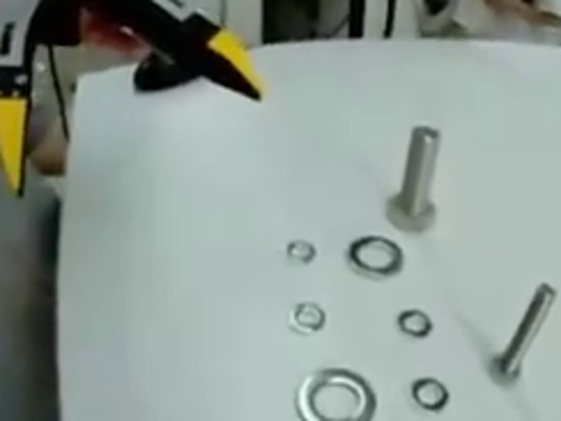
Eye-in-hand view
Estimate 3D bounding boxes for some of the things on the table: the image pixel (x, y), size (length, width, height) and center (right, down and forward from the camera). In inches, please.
- metal bolt: [506, 366]; [0.5, 0.3, 2.3]; [4.5, 2.3, 8.0] in

